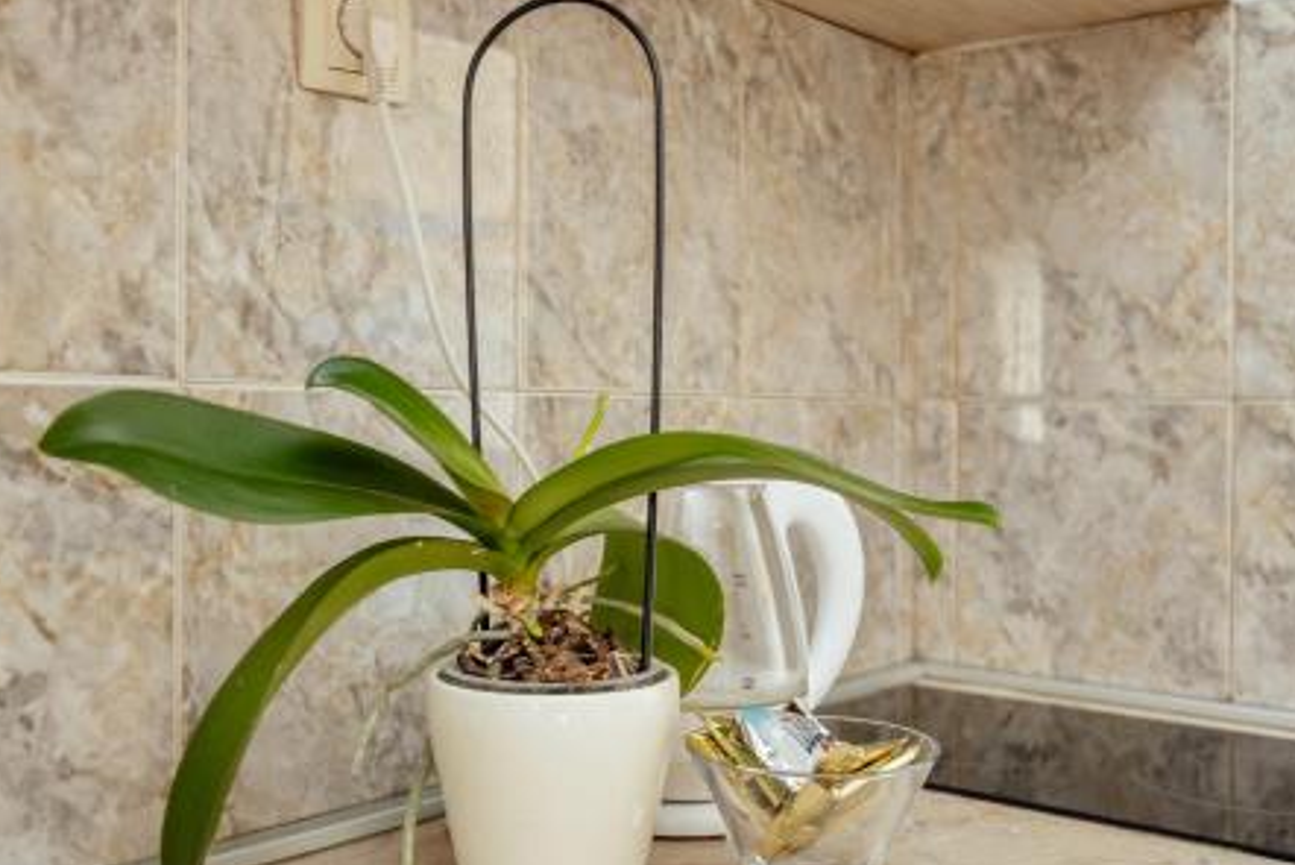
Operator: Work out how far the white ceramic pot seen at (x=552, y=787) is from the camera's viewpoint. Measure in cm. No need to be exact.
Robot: ~108 cm.
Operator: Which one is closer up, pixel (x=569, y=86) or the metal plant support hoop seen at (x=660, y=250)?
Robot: The metal plant support hoop seen at (x=660, y=250).
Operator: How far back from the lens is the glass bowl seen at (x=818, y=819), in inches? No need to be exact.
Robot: ~43 in.
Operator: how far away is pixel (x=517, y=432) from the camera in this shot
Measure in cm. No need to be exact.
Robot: ~138 cm.
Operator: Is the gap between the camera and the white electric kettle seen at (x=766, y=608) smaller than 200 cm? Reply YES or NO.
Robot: YES.
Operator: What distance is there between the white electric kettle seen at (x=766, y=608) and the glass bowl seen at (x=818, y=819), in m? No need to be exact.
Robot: ~0.19 m.
